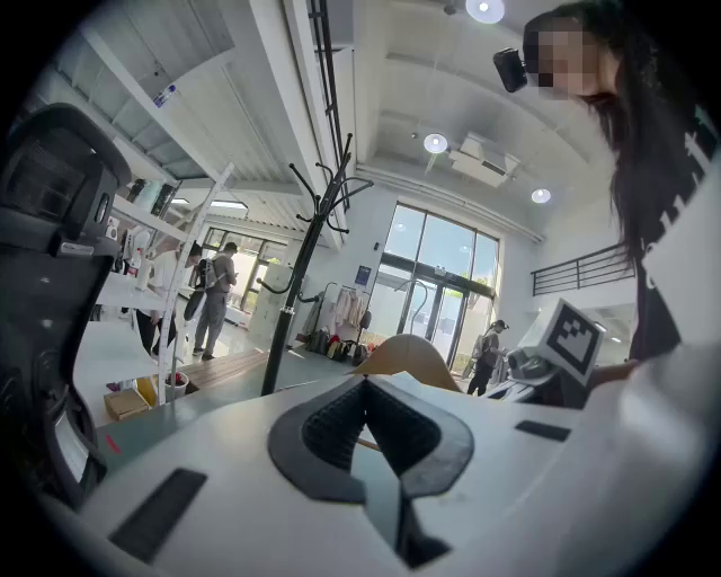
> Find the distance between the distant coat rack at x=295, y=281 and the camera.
The distant coat rack at x=295, y=281 sits about 2.0 ft away.
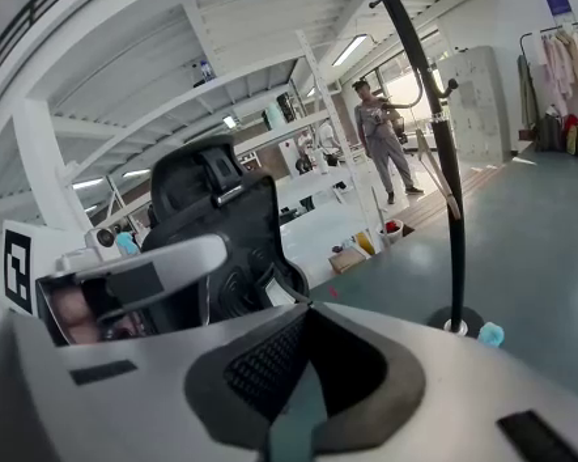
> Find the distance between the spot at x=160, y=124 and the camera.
The spot at x=160, y=124 sits about 3.8 ft away.
